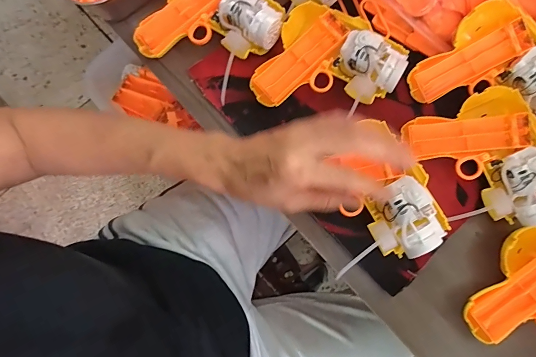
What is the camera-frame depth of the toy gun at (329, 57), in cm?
35.4
